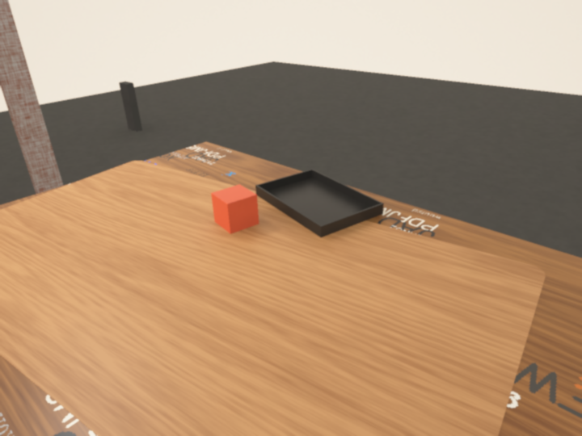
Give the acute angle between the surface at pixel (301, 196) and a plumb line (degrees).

90°.

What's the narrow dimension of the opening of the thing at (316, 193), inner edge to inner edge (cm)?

8 cm.

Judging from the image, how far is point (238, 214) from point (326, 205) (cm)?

11 cm.

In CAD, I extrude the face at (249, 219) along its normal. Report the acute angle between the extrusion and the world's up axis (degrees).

90°.

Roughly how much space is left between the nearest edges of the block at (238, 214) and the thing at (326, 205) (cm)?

3 cm.

